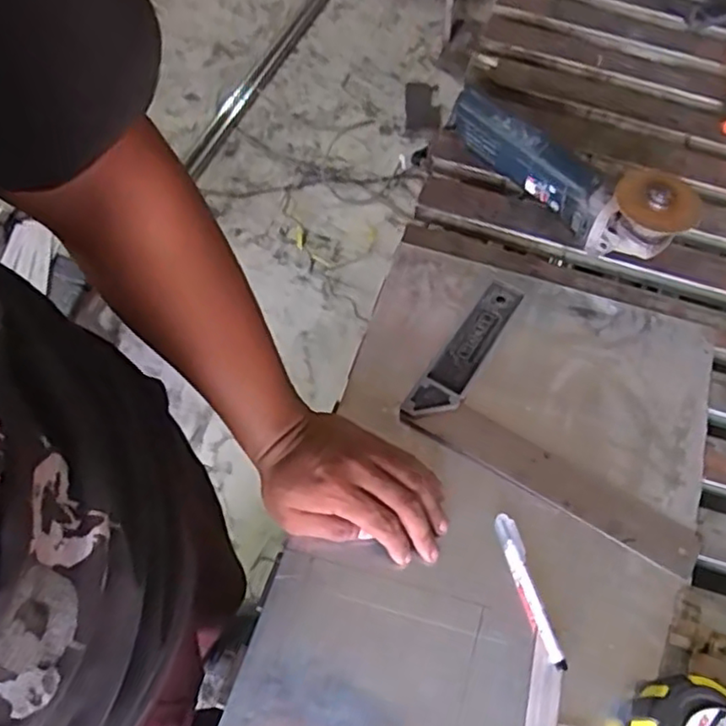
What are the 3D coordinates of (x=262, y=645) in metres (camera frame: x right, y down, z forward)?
(-0.079, 0.228, 0.509)

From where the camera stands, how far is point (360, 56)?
7.213 feet

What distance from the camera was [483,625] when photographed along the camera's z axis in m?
0.503

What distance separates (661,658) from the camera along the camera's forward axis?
48.2 centimetres

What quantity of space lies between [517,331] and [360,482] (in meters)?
0.241

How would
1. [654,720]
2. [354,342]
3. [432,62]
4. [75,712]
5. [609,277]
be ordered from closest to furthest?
[75,712], [654,720], [609,277], [354,342], [432,62]

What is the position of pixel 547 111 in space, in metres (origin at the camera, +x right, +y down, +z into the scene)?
(0.229, -0.304, 0.801)

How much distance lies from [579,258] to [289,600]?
0.467 metres

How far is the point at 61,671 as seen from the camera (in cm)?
31.1

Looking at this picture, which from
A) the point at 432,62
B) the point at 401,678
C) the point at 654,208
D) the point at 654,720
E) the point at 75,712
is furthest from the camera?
the point at 432,62

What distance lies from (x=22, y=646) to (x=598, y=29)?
0.942 meters

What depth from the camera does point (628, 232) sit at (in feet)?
2.031

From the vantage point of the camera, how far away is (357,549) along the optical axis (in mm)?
549

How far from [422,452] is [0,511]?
14.49 inches

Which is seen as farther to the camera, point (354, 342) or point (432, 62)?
point (432, 62)

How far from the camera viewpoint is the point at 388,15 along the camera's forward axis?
2.240 meters

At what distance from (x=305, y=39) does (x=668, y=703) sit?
2323 millimetres

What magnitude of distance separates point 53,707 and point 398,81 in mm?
2135

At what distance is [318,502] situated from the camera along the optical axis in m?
0.510

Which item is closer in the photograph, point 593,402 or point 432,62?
point 593,402

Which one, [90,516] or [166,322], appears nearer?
[90,516]

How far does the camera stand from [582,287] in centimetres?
67.2

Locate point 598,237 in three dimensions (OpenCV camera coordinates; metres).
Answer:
(0.243, -0.127, 0.652)
